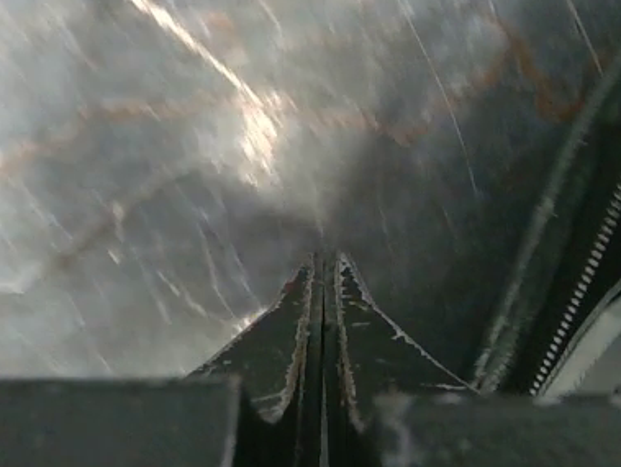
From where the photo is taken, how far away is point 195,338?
148 millimetres

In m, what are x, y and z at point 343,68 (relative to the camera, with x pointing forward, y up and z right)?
(0.140, 0.037, 0.007)

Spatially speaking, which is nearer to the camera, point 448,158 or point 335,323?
point 335,323

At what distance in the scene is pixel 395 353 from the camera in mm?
91

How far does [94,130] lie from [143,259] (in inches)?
1.15

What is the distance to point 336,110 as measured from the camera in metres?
0.14

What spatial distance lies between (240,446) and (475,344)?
15.0cm

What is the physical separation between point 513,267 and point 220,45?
9.8 cm

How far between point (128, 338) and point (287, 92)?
6.3 centimetres

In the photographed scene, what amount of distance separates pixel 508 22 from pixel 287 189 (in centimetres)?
6.7

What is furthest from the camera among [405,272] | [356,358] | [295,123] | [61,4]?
[405,272]

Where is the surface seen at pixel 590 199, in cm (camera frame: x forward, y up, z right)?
(15.5, 0.8, 6.9)

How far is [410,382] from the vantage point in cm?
8.1

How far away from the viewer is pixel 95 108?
0.12m

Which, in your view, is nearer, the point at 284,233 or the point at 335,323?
the point at 335,323

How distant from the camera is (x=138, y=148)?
130mm

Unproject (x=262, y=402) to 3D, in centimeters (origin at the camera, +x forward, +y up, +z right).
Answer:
(7.4, -1.9, -0.5)

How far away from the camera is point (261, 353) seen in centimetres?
9.1

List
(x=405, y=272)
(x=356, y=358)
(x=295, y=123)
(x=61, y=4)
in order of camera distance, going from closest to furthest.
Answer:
(x=356, y=358) → (x=61, y=4) → (x=295, y=123) → (x=405, y=272)

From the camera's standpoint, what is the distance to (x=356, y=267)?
0.517 feet

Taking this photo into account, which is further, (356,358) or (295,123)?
(295,123)

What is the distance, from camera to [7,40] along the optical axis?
11.5 cm
